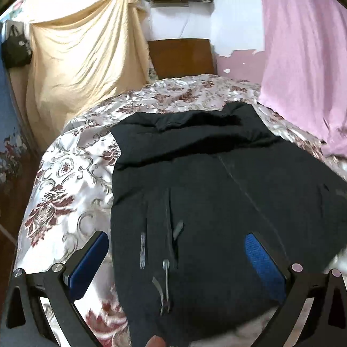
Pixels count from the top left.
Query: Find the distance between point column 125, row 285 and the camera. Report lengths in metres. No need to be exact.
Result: around 0.16 m
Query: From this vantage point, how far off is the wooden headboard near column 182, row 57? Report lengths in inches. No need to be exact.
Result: around 58 in
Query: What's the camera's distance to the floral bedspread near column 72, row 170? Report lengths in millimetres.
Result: around 409 mm
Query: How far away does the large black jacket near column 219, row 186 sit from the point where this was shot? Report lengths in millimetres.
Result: around 284 mm
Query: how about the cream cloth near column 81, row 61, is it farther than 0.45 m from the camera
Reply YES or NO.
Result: YES
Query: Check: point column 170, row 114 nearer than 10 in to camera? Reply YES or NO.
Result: NO
